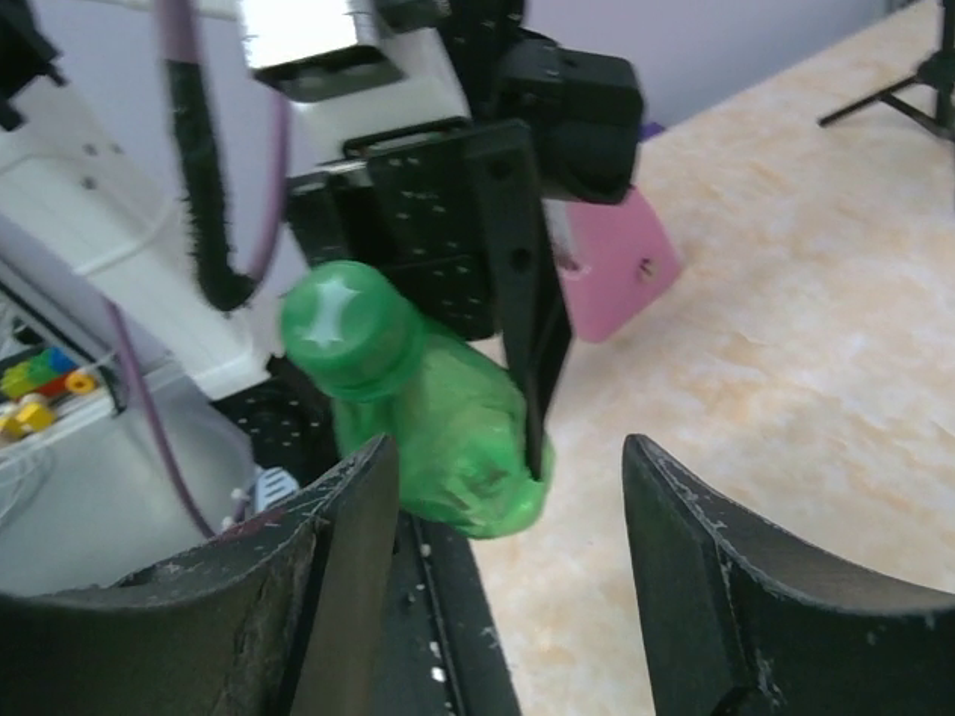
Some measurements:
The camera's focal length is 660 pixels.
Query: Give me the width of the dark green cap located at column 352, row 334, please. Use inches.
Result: About 1.4 in.
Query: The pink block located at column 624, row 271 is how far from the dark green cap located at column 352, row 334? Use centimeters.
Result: About 40.4 cm.
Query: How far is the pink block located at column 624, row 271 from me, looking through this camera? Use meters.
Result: About 0.532 m.
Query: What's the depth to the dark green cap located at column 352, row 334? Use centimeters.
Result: About 15.1 cm.
